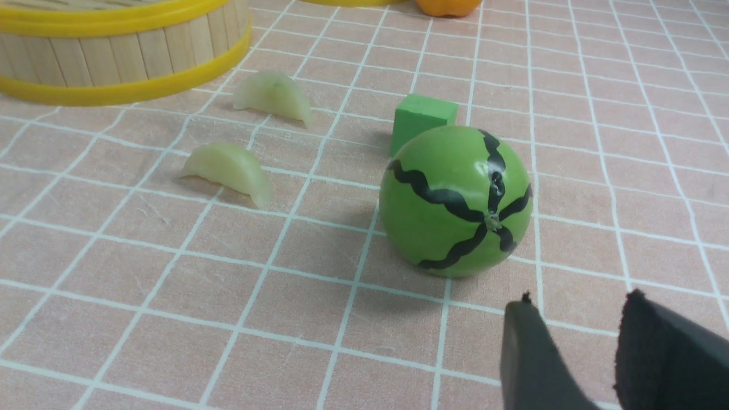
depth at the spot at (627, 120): 41.9 centimetres
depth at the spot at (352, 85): 42.7 centimetres
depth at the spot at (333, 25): 51.0 centimetres
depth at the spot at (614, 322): 26.9 centimetres
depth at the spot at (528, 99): 43.1 centimetres
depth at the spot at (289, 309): 26.1 centimetres
